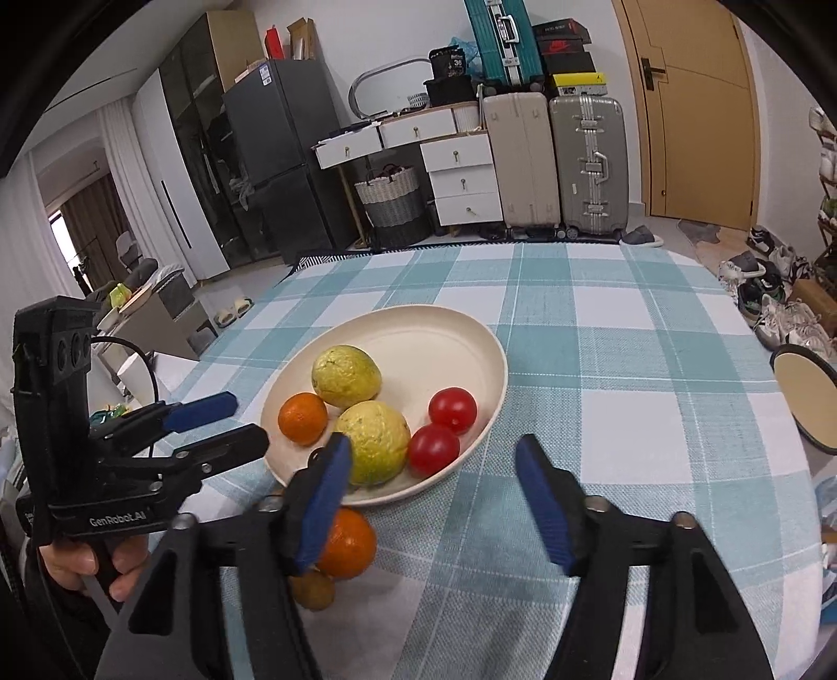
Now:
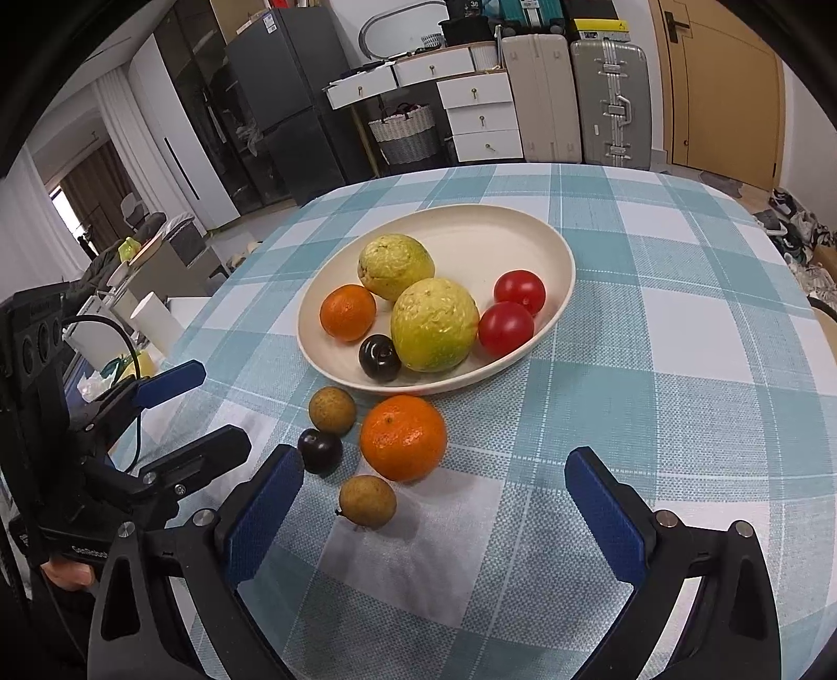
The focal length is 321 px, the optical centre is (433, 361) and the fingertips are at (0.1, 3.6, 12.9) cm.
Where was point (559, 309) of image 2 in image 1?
[489, 423]
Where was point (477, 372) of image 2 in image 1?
[403, 493]
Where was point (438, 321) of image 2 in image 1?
[367, 448]
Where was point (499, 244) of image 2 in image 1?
[445, 348]
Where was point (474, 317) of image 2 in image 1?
[403, 441]
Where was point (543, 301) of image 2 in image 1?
[474, 417]
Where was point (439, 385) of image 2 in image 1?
[369, 502]
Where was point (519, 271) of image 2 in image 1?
[452, 389]
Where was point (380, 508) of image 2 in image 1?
[319, 597]
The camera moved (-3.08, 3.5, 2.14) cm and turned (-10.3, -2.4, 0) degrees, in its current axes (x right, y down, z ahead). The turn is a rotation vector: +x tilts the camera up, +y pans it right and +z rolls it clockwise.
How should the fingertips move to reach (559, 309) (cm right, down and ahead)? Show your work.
Match in image 1: (489, 423)
Lens distortion: too large to triangulate
Depth by eye ≈ 15.5 cm
Right of the camera ≈ 6.5 cm
Down from the camera ≈ -2.7 cm
From the fingertips = (right, down, depth) - fingertips = (6.5, -2.7, 15.5) - (0.1, 3.6, 12.9) = (6.4, -6.3, 2.6) cm
Is that point where the fingertips would close? no
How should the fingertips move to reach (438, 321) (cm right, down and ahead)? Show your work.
Match in image 1: (367, 448)
Lens distortion: small
Without the rotation = (367, 448) rotated by (10.3, 2.4, 0) degrees = (383, 388)
Parallax in y = 388 - 321 = 67 px
Pixels from centre = 388 - 361 = 27 px
Depth = (focal length * move down - pixels from centre * move ahead) / parallax = (321 * 3.5 - 27 * 2.14) / 67 = (1123.5 - 57.78) / 67 = 1065.72 / 67 = 15.9 cm
Right of the camera = (x - centre x) * depth / focal length = (438 - 433) * 15.9 / 321 = 0.2 cm
Down from the camera = (y - centre y) * depth / focal length = (321 - 361) * 15.9 / 321 = -2.0 cm
From the fingertips = (right, down, depth) - fingertips = (0.2, -2.0, 15.9) - (0.1, 3.6, 12.9) = (0.1, -5.6, 3.0) cm
Is that point where the fingertips would close? no
